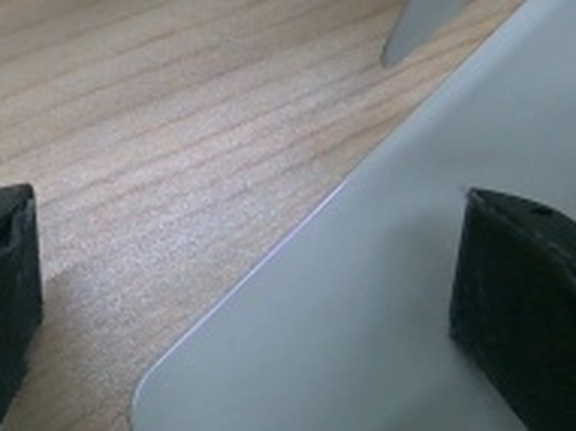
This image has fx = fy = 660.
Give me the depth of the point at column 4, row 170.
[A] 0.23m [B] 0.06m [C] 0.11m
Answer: C
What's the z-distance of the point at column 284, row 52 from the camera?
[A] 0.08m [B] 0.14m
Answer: B
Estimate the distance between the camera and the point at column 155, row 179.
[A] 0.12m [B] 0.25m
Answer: A
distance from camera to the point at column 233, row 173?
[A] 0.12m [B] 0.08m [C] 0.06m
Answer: A
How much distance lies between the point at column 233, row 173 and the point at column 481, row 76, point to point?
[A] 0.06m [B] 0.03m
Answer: A
